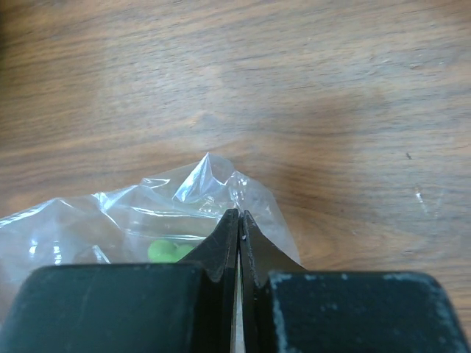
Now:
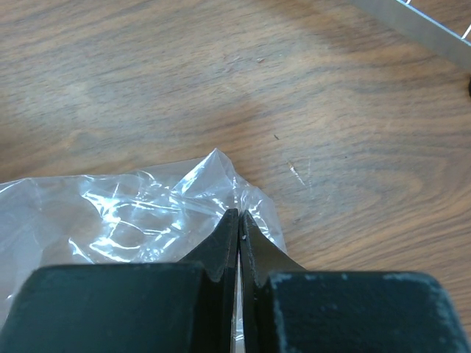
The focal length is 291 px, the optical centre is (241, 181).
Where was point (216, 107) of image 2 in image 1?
[348, 111]
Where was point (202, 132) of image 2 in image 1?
[325, 134]
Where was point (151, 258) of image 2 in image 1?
hidden
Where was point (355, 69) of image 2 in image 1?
out of view
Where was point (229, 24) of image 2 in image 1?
[387, 21]
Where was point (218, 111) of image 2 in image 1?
[348, 116]
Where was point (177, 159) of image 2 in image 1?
[292, 158]
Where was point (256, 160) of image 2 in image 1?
[377, 176]
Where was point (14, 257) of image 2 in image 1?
[127, 212]
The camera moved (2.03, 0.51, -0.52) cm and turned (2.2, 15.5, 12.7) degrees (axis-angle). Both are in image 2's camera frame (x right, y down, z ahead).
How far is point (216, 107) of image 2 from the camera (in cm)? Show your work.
In image 1: (348, 111)
Lens distortion: small
Corrected for the turn = (348, 111) rotated by (-2.2, -15.5, -12.7) degrees = (250, 114)
Parallax in x = 250 - 216 = 34 px
Pixels from centre = 250 - 241 = 9 px
Depth = (focal length × move right - pixels from centre × move ahead) / parallax = (291 × 2.03 - 9 × (-0.52)) / 34 = (590.73 - (-4.68)) / 34 = 595.41 / 34 = 17.5 cm
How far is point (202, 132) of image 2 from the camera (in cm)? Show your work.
In image 1: (325, 134)
Lens distortion: small
Corrected for the turn = (325, 134) rotated by (-2.2, -15.5, -12.7) degrees = (234, 139)
Parallax in x = 234 - 202 = 32 px
Pixels from centre = 234 - 241 = -7 px
Depth = (focal length × move right - pixels from centre × move ahead) / parallax = (291 × 2.03 - (-7) × (-0.52)) / 32 = (590.73 - 3.64) / 32 = 587.09 / 32 = 18.3 cm
